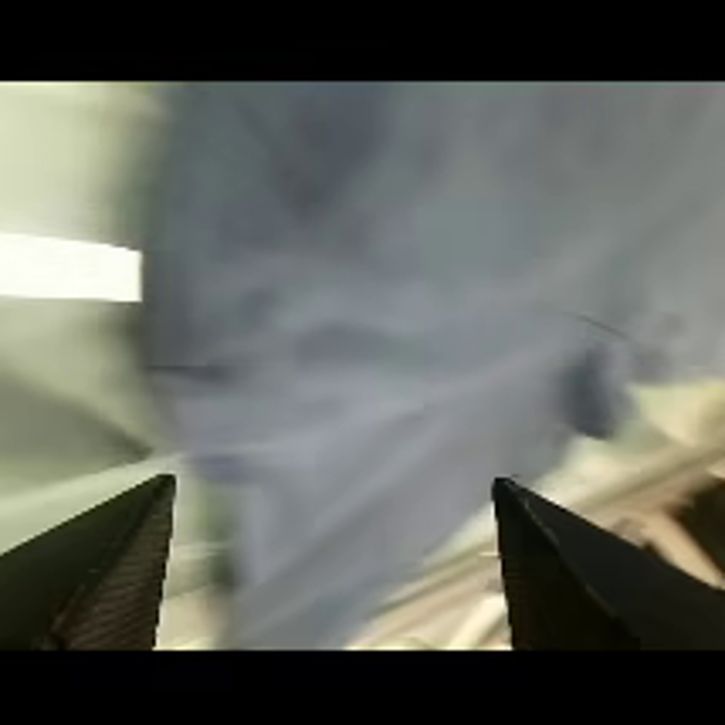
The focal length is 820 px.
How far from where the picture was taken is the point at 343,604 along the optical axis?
31.9 cm

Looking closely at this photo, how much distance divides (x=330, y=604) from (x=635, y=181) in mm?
186

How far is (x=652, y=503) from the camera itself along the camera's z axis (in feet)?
1.902

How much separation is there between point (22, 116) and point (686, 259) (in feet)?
0.804

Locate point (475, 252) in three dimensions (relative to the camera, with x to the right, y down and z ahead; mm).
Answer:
(28, -28, 205)

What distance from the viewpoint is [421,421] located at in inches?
9.91

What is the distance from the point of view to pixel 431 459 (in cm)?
27.7

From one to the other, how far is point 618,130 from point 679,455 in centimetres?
37.1

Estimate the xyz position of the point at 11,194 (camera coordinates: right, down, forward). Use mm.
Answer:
(-53, -26, 123)

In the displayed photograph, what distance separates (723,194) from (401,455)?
0.458ft

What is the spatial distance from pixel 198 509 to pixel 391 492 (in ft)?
0.283

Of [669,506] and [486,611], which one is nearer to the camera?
[486,611]

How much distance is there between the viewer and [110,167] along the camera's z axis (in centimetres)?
13.1

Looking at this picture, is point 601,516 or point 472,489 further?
point 601,516

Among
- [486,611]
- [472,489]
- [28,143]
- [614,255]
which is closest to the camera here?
[28,143]

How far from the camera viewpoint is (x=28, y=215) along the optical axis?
0.127m

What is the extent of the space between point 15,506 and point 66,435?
20mm

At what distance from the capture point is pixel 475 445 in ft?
0.962

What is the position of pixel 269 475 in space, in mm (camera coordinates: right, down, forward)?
(-25, 30, 216)

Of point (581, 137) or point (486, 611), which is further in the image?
point (486, 611)

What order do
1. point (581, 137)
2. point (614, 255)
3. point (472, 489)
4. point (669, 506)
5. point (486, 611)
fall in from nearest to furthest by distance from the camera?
point (581, 137) → point (614, 255) → point (472, 489) → point (486, 611) → point (669, 506)

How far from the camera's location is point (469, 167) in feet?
0.592

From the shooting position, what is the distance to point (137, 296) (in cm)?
14.9
